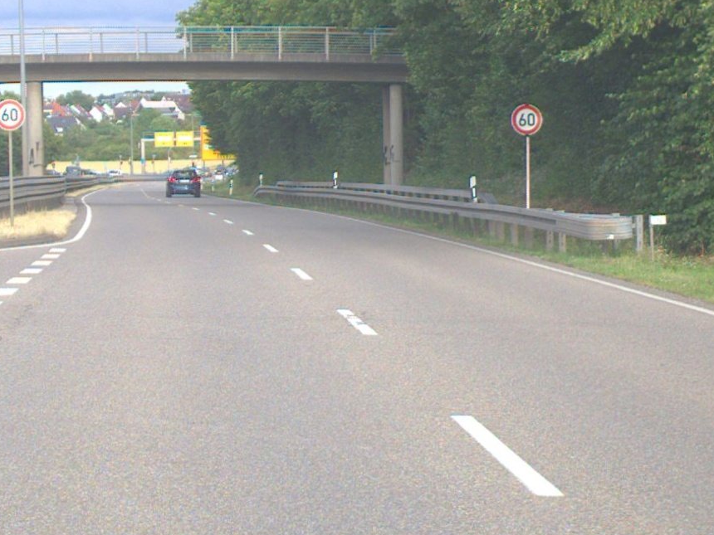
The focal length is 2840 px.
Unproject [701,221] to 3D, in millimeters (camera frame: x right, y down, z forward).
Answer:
(5950, -796, 49500)

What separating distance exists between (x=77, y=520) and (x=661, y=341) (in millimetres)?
12684

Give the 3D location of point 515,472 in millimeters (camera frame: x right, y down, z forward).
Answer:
(778, 1003, 14122)

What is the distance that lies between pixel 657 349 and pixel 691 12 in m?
25.5

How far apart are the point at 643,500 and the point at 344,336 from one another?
11.6 m

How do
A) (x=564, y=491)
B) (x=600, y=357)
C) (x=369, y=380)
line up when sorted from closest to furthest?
1. (x=564, y=491)
2. (x=369, y=380)
3. (x=600, y=357)

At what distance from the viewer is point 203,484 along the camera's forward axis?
13322 mm

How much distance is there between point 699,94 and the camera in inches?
1898

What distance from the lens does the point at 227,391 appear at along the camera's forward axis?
18.6 meters

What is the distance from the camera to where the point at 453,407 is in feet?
58.2

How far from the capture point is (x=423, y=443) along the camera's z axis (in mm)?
15416

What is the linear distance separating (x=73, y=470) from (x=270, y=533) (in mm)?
2481

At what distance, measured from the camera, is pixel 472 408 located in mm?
17533

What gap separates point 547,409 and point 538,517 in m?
5.34

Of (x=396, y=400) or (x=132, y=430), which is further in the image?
(x=396, y=400)

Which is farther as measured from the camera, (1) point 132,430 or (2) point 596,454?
(1) point 132,430

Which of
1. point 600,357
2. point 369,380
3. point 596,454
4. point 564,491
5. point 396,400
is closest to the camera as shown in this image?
point 564,491

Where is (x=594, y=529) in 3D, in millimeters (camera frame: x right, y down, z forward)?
(987, 1085, 11957)

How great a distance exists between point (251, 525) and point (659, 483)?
2.65 m

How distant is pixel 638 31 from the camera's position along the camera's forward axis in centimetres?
4746

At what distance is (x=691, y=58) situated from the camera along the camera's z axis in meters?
48.2

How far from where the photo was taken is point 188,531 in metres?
11.6
